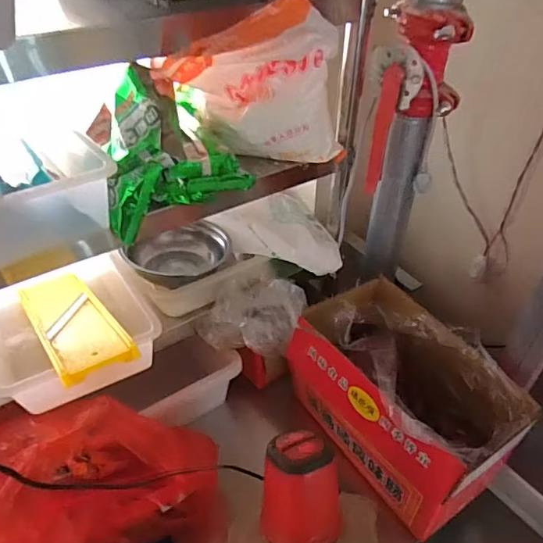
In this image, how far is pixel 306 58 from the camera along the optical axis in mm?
714

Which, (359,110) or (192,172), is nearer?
(192,172)

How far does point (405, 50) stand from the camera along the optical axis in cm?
72.4

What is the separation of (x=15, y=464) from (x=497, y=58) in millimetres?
968

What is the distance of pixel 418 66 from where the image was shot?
0.725m

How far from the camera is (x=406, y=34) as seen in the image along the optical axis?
0.771 metres

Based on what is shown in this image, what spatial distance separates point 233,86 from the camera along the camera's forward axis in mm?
738

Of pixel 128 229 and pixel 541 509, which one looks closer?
pixel 128 229

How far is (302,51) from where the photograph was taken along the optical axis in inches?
27.42

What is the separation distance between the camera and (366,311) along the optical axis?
89.6cm

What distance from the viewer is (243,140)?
0.780m

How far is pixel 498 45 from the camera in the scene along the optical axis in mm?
858

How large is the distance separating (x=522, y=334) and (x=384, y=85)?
0.425m

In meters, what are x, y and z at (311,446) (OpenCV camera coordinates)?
(0.051, 0.219, 0.566)

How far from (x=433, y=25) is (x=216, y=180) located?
0.372 m

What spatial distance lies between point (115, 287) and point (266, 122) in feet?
1.247

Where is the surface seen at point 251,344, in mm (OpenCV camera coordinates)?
(-32, 144, 888)

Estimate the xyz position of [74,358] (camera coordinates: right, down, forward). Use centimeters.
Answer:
(-25.4, 12.0, 64.1)

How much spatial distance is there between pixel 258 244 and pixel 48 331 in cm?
35.7

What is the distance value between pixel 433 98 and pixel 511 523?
880 millimetres

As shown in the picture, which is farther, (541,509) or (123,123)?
(541,509)
